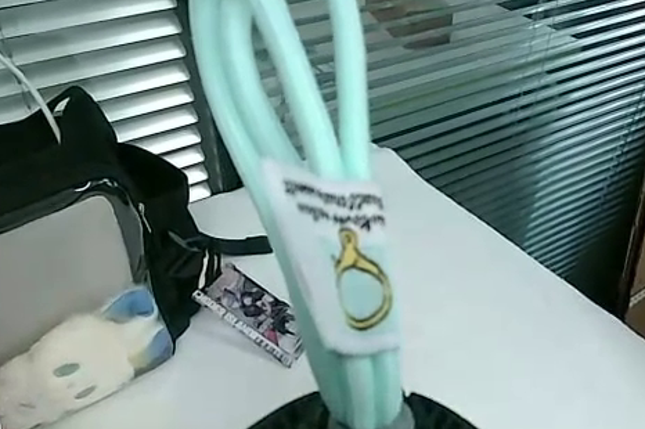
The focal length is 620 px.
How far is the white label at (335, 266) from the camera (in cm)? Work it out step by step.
True size ~ 3.1 cm
Endpoints: (323, 180), (349, 353)
Apparent size = sqrt((349 - 323)**2 + (353 - 180)**2) = 175 px
Depth = focal length * true size / apparent size = 620 * 3.1 / 175 = 11.0 cm
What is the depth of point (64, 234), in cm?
37.6
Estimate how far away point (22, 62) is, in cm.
50.9
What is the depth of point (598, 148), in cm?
107.6
